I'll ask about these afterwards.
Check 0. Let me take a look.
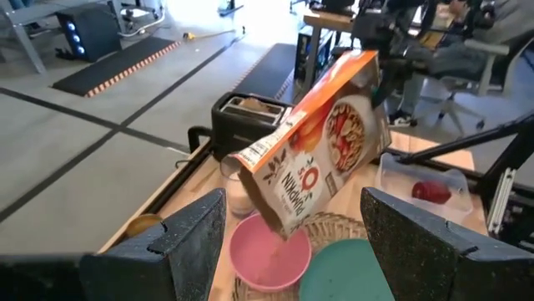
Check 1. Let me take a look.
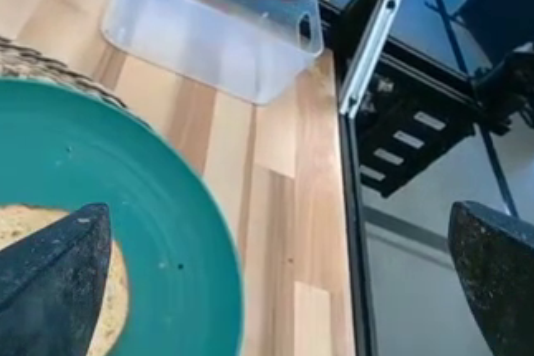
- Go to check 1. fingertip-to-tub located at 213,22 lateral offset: 3 cm to the left
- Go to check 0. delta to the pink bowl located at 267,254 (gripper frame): 2 cm to the left, then 30 cm down, then 32 cm forward
